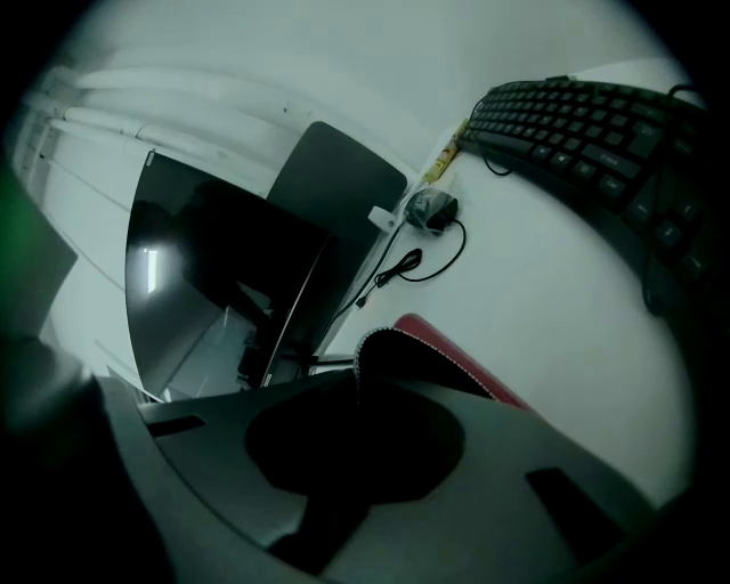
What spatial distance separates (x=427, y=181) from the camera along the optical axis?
29.1 centimetres

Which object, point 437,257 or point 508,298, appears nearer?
point 508,298

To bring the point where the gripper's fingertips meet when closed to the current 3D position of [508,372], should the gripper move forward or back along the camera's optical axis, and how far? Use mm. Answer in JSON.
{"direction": "back", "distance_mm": 19}

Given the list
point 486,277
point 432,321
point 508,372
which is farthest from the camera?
point 432,321

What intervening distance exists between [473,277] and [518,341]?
0.071m

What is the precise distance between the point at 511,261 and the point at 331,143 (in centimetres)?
36.1

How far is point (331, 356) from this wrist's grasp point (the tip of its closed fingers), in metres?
0.273

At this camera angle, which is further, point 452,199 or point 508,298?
point 452,199

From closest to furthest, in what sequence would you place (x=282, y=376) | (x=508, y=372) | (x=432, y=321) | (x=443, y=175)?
(x=508, y=372)
(x=432, y=321)
(x=443, y=175)
(x=282, y=376)

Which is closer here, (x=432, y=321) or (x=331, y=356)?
(x=432, y=321)

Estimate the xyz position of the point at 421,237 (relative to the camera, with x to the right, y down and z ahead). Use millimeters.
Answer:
(88, -77, 248)

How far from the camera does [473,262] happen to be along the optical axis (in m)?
0.151

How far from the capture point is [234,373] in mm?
286

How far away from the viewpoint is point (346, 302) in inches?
15.42

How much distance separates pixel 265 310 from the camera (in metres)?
0.257

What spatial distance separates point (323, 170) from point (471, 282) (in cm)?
32.3

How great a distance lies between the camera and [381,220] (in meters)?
0.353

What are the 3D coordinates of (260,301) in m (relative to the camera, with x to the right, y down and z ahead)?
(-0.162, 0.021, 0.250)

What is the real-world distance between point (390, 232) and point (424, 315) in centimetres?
23.0

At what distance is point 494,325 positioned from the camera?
111 millimetres

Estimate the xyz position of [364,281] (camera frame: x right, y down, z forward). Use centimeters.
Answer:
(0.3, -1.6, 36.3)

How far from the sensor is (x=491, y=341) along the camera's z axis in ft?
0.356

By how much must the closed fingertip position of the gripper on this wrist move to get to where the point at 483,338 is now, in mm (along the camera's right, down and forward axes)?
(100, -15, 9)

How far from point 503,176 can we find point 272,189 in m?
0.369

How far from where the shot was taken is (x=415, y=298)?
0.208 meters

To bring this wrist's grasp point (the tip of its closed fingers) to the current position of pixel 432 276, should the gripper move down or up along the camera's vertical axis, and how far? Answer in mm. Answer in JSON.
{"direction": "up", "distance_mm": 67}

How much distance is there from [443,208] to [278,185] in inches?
11.56
